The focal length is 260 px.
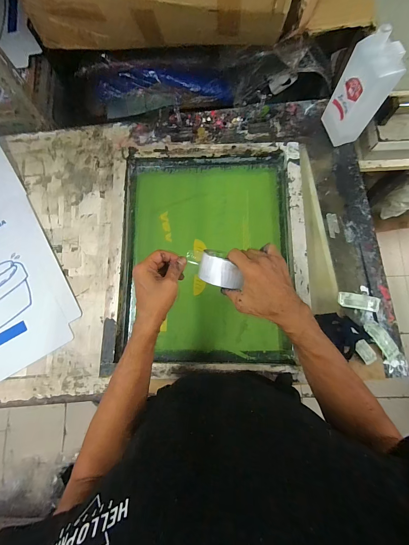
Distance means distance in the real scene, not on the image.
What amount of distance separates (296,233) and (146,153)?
0.410 m

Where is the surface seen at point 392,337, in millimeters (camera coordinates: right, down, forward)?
(407, 141, 555)

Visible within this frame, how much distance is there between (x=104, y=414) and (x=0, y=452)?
139.0cm

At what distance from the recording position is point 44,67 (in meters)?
0.696

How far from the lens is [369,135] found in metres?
0.678

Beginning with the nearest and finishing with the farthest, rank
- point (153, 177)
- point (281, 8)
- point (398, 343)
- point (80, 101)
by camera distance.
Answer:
point (281, 8) → point (398, 343) → point (153, 177) → point (80, 101)

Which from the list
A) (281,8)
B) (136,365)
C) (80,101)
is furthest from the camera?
(80,101)

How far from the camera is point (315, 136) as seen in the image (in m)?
0.665

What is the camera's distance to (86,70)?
80.4cm

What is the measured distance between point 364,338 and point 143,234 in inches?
21.69

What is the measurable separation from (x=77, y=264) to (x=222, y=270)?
40.8 centimetres

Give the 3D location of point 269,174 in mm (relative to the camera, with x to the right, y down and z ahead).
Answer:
(167, -251, 653)

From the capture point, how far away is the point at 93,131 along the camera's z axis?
2.300 ft

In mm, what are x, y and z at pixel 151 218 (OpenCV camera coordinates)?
(-133, -136, 644)

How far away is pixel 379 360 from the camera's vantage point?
54.4 cm

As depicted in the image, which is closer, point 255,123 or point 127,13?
point 127,13

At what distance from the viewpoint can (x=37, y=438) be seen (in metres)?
1.264

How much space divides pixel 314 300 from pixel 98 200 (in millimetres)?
600

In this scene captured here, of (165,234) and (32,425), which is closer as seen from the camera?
(165,234)

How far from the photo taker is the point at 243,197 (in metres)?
0.643

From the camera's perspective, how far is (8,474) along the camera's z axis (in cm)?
115.5

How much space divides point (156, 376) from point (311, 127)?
0.716 m

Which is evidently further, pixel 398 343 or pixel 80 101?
pixel 80 101
